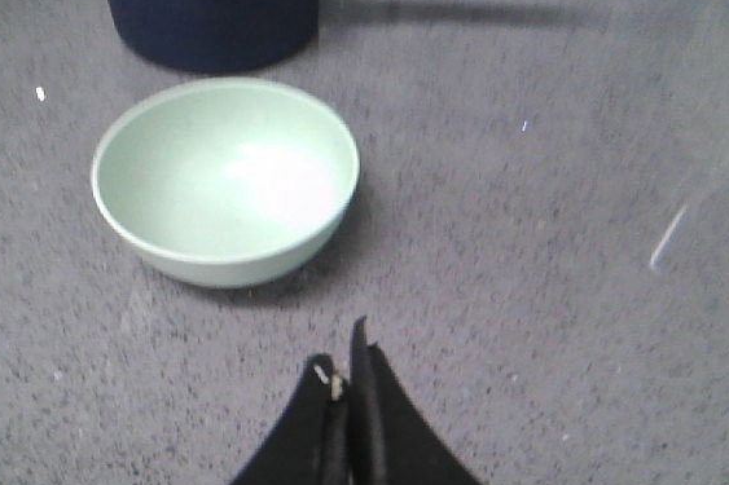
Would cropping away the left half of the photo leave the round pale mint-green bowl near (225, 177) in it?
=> no
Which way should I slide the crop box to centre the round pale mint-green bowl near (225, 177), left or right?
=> left
